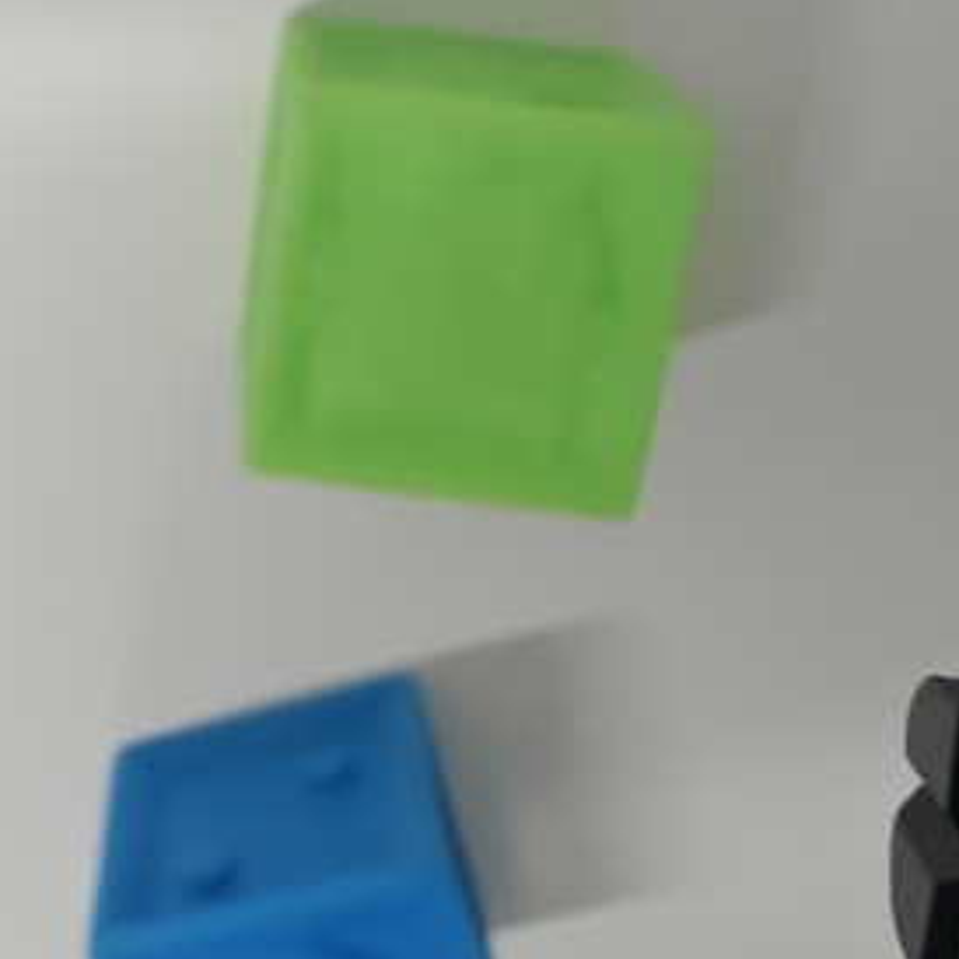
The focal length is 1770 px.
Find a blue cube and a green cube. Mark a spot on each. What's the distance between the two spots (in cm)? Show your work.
Blue cube: at (285, 922), depth ≈ 25.8 cm
Green cube: at (477, 204), depth ≈ 23.2 cm
Gap in the image plane ≈ 10.6 cm
Depth gap = 25.8 - 23.2 = 2.6 cm
Straight-line distance = √(gap in the image plane² + depth gap²) = √(10.6² + 2.6²) = 10.9 cm
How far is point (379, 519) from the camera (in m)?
0.296
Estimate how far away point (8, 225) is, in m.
0.284
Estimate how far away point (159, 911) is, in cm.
26.3
